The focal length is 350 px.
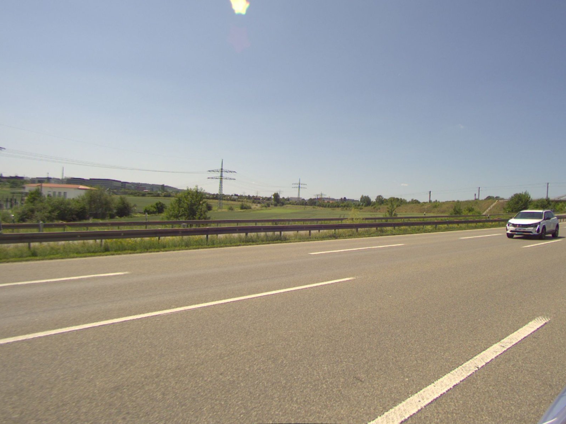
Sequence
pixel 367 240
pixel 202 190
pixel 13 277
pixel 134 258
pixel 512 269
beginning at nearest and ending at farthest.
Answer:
pixel 13 277, pixel 512 269, pixel 134 258, pixel 367 240, pixel 202 190

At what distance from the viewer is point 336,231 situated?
1992cm

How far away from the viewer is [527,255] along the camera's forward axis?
37.9ft

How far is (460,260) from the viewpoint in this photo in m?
10.3

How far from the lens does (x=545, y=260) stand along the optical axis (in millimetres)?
10373

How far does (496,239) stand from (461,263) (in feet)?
33.2

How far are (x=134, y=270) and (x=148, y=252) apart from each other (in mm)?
4152

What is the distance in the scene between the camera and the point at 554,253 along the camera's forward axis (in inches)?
471

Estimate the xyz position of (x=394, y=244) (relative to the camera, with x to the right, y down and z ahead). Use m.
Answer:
(4.95, 1.37, 15.31)

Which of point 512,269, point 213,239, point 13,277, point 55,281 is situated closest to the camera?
point 55,281

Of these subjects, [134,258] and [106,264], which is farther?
[134,258]

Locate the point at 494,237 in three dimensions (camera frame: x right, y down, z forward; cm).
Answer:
(1200, 140, 1943)

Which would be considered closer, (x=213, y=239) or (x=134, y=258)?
(x=134, y=258)

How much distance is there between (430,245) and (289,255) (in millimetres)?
6883

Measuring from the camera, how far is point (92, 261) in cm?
1053

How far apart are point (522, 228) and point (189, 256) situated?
1830 cm

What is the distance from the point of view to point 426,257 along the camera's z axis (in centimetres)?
1090

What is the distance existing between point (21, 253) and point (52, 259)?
126 centimetres

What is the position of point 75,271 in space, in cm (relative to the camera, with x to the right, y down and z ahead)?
(-501, 140, 876)

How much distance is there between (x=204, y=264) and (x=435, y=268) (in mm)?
6098

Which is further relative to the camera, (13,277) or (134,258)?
(134,258)

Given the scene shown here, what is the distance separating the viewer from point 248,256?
1137cm

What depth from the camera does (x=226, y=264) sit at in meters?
9.67
